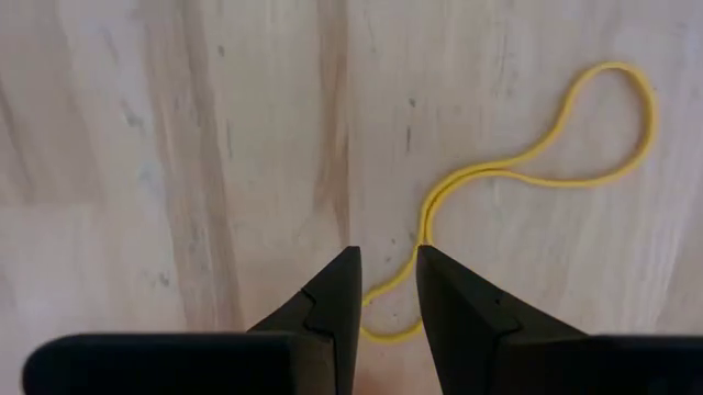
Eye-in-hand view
How far does the camera sit from the spot at pixel (395, 123)?
(a) 6.4 centimeters
(b) 13.2 centimeters
(c) 27.4 centimeters
(b)
How far does the camera sit from the spot at pixel (356, 27)?
(a) 37.0 centimeters
(b) 64.9 centimeters
(c) 12.1 centimeters
(d) 21.2 centimeters
(c)
How far does the camera sit from the spot at pixel (153, 71)?
(a) 8.2 centimeters
(b) 5.5 centimeters
(c) 12.3 centimeters
(d) 18.3 centimeters
(c)
How far does the camera sit from the spot at pixel (146, 101)?
(a) 40.6 centimeters
(b) 22.6 centimeters
(c) 7.0 centimeters
(d) 12.6 centimeters
(d)
How far does the camera sit from the spot at pixel (6, 274)?
(a) 7.2 centimeters
(b) 14.5 centimeters
(b)
How far does the camera sit from the spot at pixel (123, 244)?
(a) 6.0 centimeters
(b) 14.4 centimeters
(c) 9.3 centimeters
(b)
Between the spot at pixel (123, 244) and the spot at pixel (146, 101), how far is it?
(a) 6.0 centimeters
(b) 11.9 centimeters
(a)
how far is the spot at pixel (6, 274) from the spot at pixel (395, 123) in real life
(a) 17.0 centimeters
(b) 10.0 centimeters
(a)
